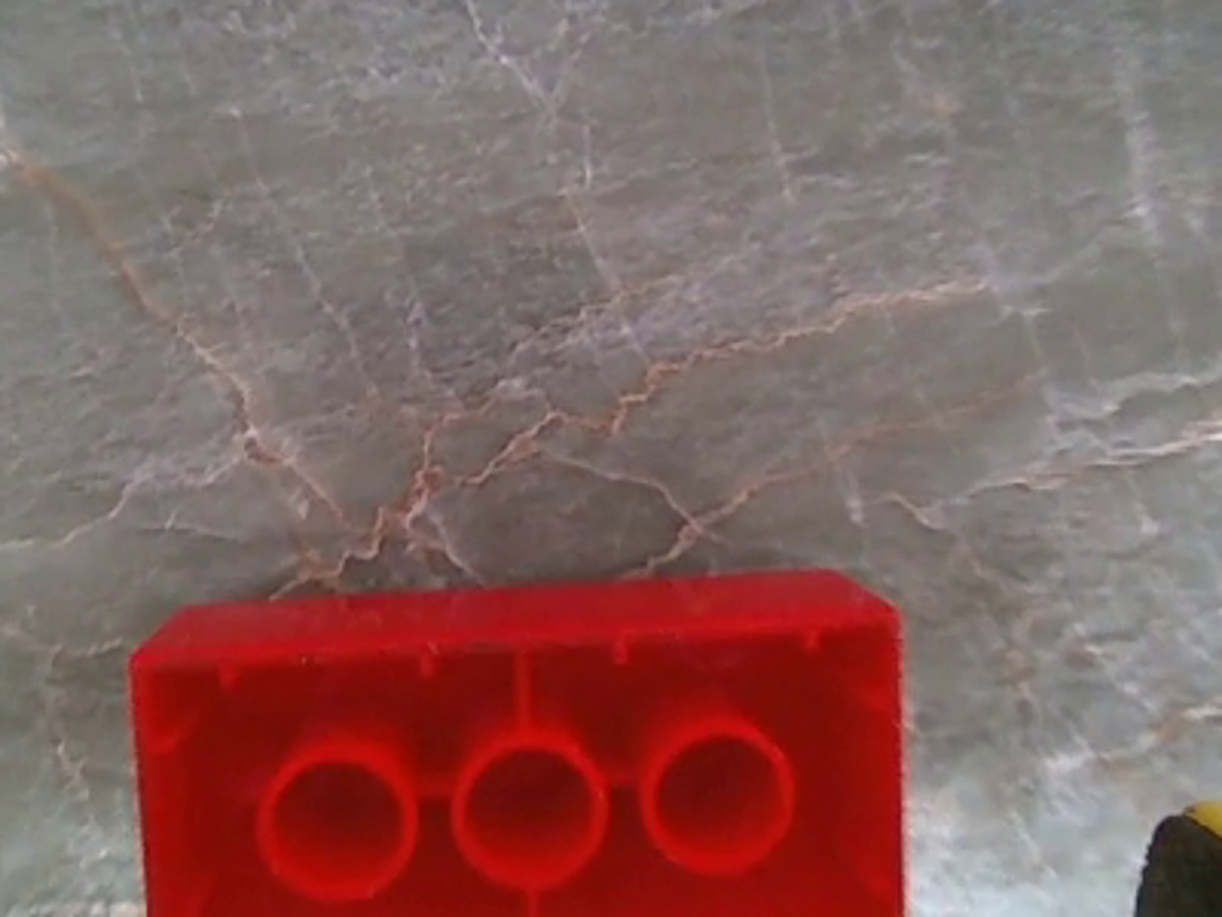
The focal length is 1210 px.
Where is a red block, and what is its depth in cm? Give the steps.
Location: (471, 793)
Endpoints: (144, 818), (900, 763)
Size in the image = sqrt((900 - 144)^2 + (818 - 763)^2) = 758 px
Actual size ≈ 6.4 cm
Distance from the camera = focal length * actual size / size in the image = 1210 * 6.4 / 758 = 10.2 cm
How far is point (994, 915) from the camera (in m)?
0.127
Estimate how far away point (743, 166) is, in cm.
12.1
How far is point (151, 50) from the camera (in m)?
0.116
